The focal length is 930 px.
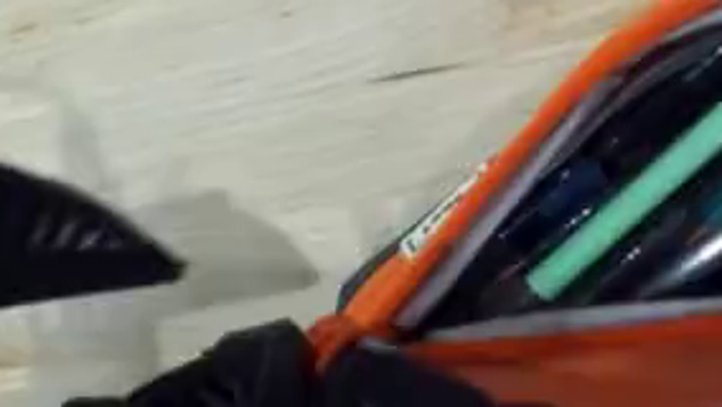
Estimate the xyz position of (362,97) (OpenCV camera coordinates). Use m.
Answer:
(0.000, -0.039, 0.352)

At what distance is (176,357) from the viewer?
1.156ft

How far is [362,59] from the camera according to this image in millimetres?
355

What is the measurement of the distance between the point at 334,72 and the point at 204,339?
4.45 inches

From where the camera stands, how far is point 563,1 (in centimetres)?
33.9

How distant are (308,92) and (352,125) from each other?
23 millimetres

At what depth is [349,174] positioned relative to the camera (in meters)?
0.348

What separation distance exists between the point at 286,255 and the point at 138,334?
0.223 feet

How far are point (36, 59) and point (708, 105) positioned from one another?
274mm

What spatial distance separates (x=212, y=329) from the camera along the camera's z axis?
13.80 inches

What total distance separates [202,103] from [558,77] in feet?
0.448

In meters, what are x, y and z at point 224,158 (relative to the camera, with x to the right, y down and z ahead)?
(-0.053, -0.017, 0.363)

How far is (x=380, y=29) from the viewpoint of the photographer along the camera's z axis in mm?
356

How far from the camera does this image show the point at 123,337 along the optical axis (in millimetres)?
361

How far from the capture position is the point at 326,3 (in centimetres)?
36.4

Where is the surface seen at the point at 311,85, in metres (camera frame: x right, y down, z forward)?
(-0.019, -0.045, 0.359)

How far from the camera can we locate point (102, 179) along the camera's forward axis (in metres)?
0.377

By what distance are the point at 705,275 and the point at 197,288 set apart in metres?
0.188
